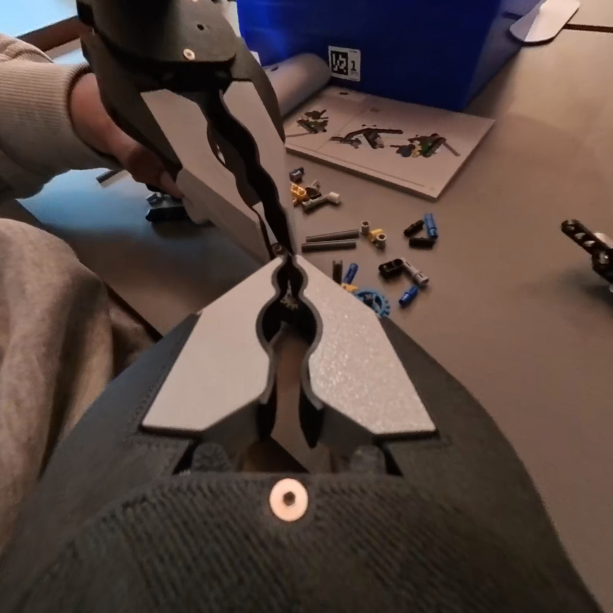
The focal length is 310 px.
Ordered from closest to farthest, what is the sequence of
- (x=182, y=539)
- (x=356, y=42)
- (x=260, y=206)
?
(x=182, y=539), (x=260, y=206), (x=356, y=42)

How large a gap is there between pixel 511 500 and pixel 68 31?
94.1 cm

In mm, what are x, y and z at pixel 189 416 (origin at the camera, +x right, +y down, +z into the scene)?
(-25, 23, 67)

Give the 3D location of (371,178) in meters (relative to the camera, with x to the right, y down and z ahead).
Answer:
(0.055, -0.111, 0.262)

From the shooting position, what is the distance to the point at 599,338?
177 mm

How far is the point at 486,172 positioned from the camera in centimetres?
25.5

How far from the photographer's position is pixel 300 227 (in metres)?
0.240

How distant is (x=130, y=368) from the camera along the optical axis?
3.00 inches

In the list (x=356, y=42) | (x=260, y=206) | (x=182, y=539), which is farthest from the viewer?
(x=356, y=42)

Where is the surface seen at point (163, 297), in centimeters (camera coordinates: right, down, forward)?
(-10.1, -0.7, 21.4)

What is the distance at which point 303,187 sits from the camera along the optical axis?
26.6 centimetres

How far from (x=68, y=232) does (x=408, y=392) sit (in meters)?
0.310

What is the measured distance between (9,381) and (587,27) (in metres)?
0.653

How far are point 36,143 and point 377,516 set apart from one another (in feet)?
0.941

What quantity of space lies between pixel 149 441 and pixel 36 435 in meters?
0.086

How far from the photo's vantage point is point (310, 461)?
15.6 centimetres

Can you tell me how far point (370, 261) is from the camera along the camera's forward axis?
0.216m

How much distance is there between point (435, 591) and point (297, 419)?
4.92 inches

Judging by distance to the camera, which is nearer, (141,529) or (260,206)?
(141,529)

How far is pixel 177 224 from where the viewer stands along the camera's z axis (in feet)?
0.831

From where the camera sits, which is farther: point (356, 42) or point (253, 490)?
point (356, 42)

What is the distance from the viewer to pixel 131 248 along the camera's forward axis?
0.243 metres
